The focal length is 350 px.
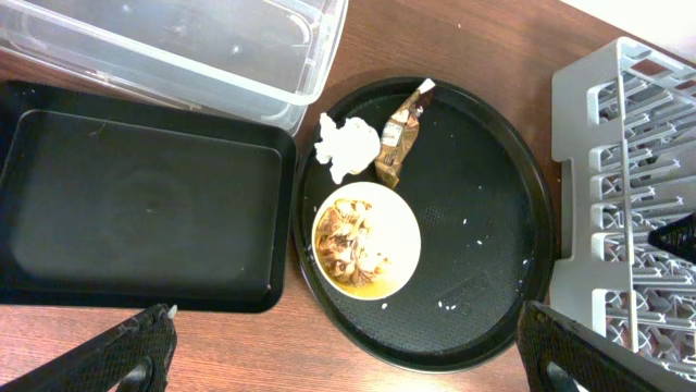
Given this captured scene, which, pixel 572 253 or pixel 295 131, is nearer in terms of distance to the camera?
pixel 295 131

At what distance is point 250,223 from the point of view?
378mm

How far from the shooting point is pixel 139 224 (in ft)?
1.13

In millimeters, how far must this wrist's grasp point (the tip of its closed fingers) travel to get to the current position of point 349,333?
298

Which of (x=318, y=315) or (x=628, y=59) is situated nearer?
(x=318, y=315)

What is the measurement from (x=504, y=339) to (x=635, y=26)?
0.66 m

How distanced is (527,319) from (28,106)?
441 millimetres

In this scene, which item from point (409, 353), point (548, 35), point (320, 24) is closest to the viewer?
point (409, 353)

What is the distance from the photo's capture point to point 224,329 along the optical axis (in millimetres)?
351

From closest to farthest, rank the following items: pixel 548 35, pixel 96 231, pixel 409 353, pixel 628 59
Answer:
1. pixel 96 231
2. pixel 409 353
3. pixel 628 59
4. pixel 548 35

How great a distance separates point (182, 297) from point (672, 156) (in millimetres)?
686

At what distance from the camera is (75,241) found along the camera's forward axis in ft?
1.07

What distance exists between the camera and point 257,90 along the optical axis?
309 millimetres

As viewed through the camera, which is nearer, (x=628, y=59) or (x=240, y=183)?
(x=240, y=183)

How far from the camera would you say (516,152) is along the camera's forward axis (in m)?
0.51

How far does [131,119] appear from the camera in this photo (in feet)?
1.17

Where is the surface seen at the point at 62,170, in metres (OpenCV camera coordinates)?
(-0.274, -0.025, 0.334)

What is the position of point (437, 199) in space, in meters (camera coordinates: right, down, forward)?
(0.115, 0.004, 0.458)

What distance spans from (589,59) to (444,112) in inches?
9.71

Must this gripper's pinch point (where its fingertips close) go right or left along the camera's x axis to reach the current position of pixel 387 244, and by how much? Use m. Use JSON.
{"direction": "right", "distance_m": 0.045}

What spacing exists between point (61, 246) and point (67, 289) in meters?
0.04

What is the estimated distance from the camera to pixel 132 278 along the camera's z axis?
0.33m

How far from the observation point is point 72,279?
31.8 cm

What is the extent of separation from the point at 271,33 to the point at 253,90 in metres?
0.16

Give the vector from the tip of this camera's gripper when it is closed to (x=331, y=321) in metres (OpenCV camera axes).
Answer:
(-0.018, 0.102, 0.290)

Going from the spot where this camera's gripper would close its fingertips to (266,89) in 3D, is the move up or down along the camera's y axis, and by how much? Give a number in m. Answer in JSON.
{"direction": "up", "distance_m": 0.128}

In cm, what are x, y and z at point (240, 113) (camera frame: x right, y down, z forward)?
(-11.6, -8.9, 38.0)
